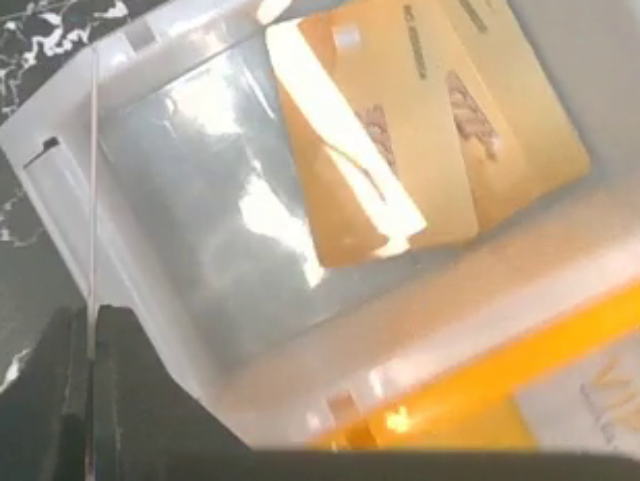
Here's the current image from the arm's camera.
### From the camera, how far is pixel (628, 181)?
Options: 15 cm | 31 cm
31 cm

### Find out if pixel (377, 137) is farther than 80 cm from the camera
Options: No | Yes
No

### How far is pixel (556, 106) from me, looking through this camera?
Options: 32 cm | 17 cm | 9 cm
32 cm

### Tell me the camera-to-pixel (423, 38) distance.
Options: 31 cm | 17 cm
31 cm

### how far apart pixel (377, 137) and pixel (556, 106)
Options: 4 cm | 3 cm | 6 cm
6 cm

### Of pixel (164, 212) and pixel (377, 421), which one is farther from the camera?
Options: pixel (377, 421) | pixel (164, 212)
pixel (164, 212)

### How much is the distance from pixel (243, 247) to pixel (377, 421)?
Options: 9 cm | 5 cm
9 cm

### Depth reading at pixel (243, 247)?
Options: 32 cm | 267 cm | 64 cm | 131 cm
32 cm

